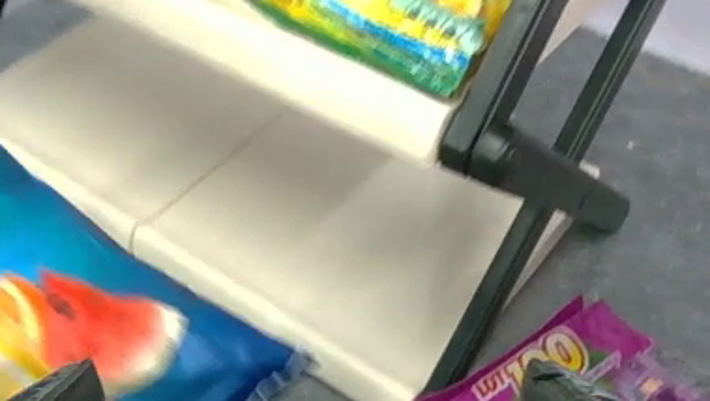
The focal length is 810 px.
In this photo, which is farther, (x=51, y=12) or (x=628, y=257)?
(x=51, y=12)

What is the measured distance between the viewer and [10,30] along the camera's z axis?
2.484ft

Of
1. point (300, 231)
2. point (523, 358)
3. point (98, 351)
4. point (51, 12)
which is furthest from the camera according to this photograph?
point (51, 12)

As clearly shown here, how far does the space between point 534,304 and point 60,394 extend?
451mm

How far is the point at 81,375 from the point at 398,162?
1.565ft

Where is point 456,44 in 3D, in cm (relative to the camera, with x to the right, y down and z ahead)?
(3.7, -5.7, 31.2)

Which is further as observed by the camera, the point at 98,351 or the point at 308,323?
the point at 308,323

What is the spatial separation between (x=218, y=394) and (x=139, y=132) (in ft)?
1.49

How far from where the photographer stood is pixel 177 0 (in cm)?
37.0

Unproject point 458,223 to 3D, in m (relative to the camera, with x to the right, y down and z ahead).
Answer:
(0.069, 0.017, 0.557)

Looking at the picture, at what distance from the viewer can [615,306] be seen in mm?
538

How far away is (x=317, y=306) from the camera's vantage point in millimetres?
504

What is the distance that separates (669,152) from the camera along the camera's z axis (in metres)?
0.65

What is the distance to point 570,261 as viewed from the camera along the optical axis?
0.57 meters

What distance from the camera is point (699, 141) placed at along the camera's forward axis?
2.165 feet

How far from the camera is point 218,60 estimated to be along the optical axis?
360 mm

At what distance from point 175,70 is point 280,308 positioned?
0.878 ft

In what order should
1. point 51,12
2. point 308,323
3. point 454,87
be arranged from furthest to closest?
point 51,12 > point 308,323 > point 454,87

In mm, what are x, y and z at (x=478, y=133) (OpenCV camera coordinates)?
(46, -24, 309)

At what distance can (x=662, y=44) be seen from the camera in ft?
2.44

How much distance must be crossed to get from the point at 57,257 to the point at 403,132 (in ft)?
0.51

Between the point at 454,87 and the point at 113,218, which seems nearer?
the point at 454,87
